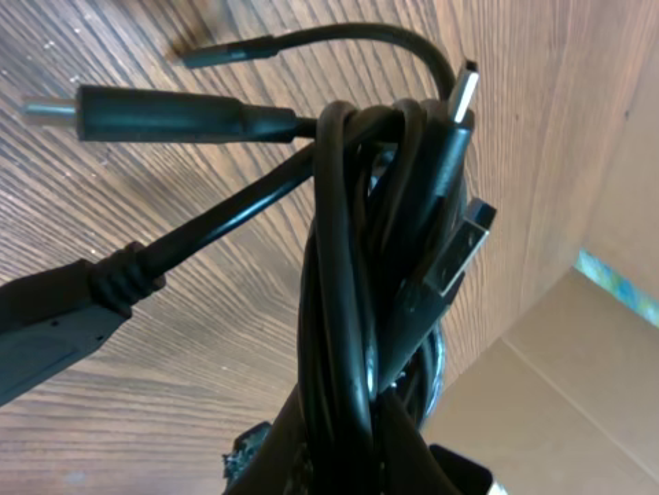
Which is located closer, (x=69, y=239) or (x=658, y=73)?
(x=69, y=239)

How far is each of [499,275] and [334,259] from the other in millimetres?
590

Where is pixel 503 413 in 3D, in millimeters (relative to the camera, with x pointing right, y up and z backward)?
(323, -307, -811)

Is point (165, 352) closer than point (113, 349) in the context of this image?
No

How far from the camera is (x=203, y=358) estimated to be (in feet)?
1.02

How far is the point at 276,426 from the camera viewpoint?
0.07m

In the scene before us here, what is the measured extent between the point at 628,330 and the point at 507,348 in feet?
0.73

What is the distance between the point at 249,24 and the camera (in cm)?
18.5

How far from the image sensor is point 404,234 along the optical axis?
87mm

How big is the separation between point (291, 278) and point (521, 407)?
0.68m

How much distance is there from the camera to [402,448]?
0.212 ft

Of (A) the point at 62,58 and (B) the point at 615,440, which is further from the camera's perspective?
(B) the point at 615,440

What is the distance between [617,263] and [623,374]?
20.1cm

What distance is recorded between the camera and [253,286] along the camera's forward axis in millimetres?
295

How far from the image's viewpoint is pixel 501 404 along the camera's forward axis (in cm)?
81.8

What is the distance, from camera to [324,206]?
77mm

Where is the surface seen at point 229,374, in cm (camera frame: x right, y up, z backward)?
(-7.6, -9.7, -34.5)

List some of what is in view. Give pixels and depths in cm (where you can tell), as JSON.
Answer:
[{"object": "cables", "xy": [363, 277]}, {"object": "cardboard wall", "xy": [596, 400], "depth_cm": 76.9}]
